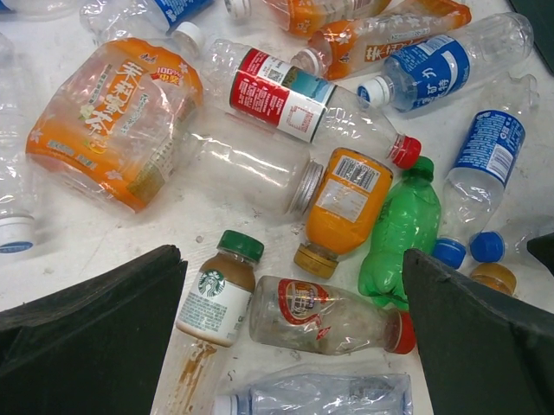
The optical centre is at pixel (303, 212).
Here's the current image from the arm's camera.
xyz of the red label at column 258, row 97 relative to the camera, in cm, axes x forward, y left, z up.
(35.5, 4.3, 10.9)
